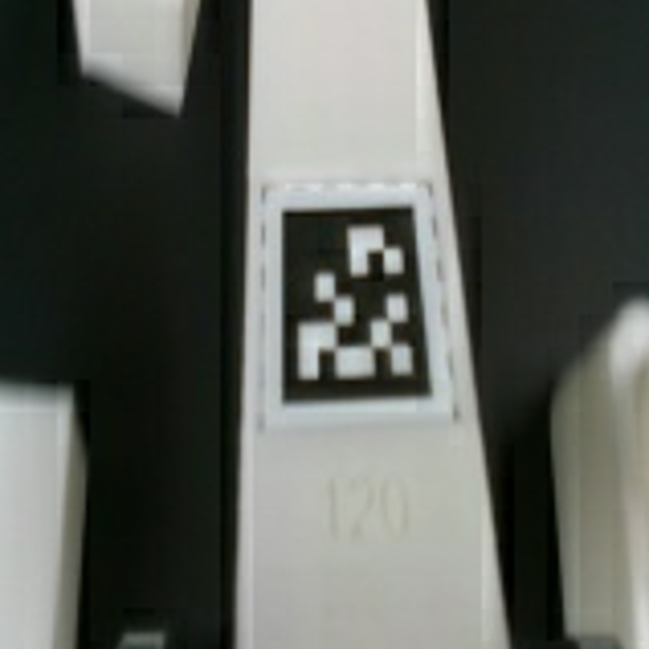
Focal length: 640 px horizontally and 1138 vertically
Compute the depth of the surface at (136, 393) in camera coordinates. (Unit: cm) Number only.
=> 17.9
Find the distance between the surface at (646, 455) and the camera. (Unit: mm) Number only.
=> 176
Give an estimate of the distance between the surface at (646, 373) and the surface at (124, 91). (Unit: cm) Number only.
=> 16.0
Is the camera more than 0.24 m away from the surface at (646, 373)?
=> nope
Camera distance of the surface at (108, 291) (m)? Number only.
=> 0.184
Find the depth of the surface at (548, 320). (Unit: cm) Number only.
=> 21.5
